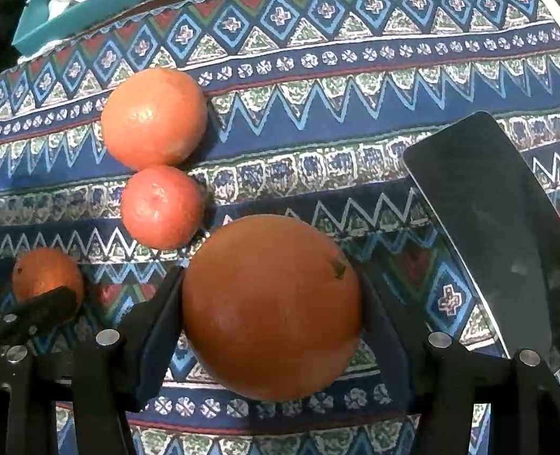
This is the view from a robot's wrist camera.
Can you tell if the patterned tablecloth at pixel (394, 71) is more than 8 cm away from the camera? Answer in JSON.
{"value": true}

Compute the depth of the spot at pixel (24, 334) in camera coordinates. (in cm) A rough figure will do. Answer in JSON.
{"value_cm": 11}

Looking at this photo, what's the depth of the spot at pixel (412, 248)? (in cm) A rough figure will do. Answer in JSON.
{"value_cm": 17}

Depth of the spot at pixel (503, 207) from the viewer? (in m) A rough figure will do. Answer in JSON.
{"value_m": 0.16}

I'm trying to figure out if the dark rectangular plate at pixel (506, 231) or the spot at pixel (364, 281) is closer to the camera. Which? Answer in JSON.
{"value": "spot at pixel (364, 281)"}

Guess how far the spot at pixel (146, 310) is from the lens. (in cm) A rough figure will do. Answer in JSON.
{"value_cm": 9}

